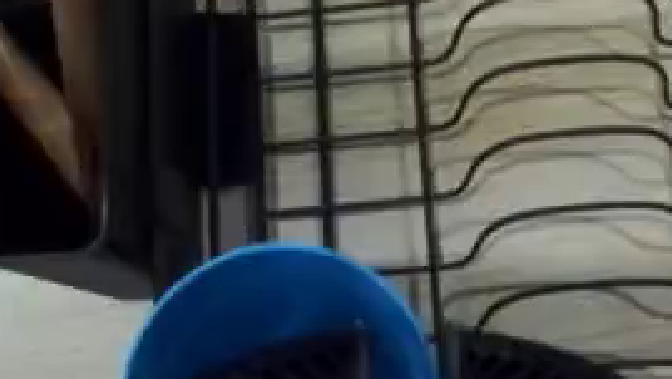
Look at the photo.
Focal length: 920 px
From the camera's point of view, which is nearer: point (638,279) or point (141,207)? -> point (141,207)
As seen in the photo, which lies farther from the camera: point (121,186) or point (572,86)? -> point (572,86)
Work out how far point (482,94) is from the camera's viewpoint. (in centimeters) Number only. -> 38.0
How far is point (447,274) from where the picture was taken? (in centimeters) Number only. -> 36.0
Range to point (515,272)? (in centimeters) Number only. -> 35.8
